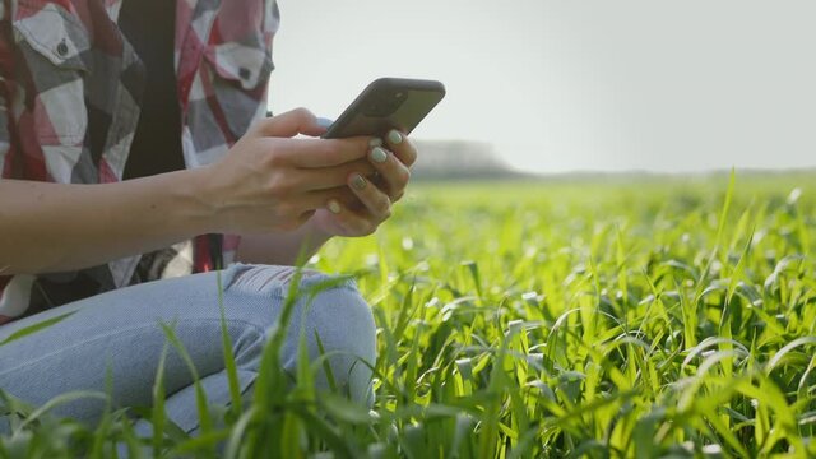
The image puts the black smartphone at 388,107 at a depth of 137 centimeters.
